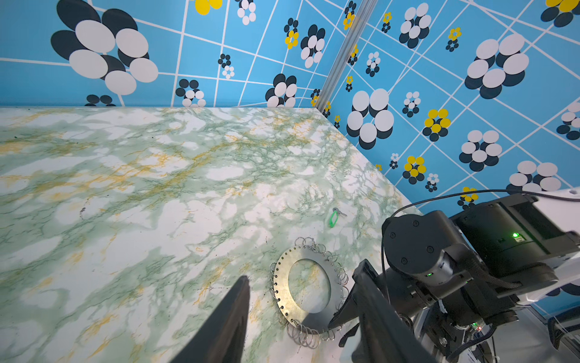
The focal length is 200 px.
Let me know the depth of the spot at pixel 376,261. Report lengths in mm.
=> 482 millimetres
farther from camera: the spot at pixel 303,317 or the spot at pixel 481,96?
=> the spot at pixel 481,96
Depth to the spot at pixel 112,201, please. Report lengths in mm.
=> 331 millimetres
